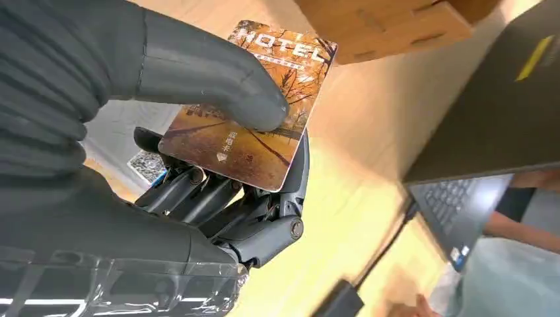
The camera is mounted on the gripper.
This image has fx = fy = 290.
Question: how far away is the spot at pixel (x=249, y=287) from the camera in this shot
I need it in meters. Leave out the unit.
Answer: 0.275

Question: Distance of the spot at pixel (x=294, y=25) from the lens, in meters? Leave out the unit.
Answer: 0.292

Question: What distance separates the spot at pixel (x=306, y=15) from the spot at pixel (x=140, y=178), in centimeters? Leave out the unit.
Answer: 22.7

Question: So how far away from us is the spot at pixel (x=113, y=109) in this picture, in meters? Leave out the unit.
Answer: 0.234

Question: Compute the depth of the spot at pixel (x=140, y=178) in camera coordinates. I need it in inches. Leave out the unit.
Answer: 9.8

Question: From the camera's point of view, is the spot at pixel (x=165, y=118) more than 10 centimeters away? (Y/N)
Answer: Y.

